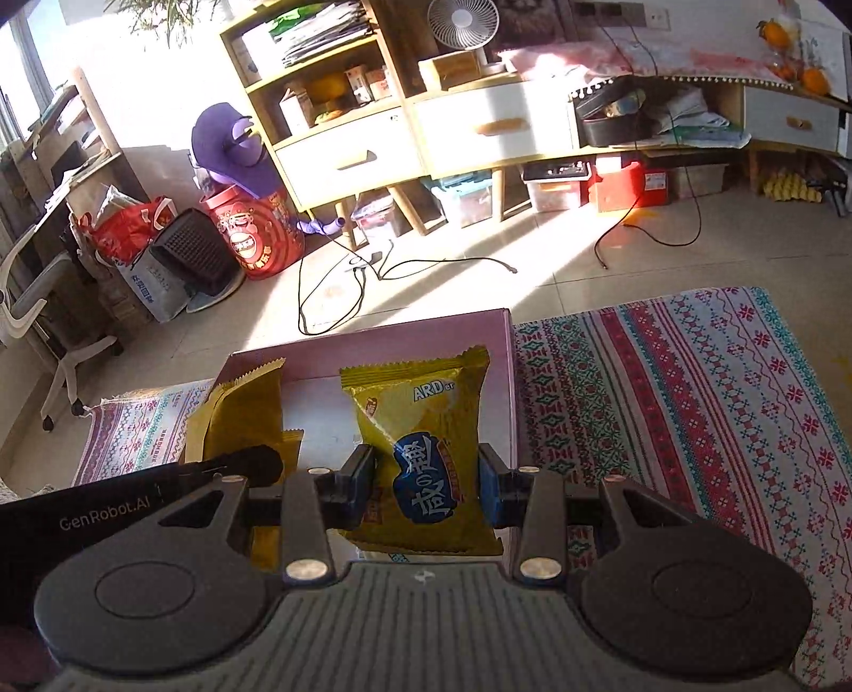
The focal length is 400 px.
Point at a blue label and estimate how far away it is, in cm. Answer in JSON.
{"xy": [424, 484], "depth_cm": 11.9}
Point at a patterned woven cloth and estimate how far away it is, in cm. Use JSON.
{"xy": [693, 405], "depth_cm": 21.4}
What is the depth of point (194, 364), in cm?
103.1
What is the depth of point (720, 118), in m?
0.669
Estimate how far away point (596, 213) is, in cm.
94.3
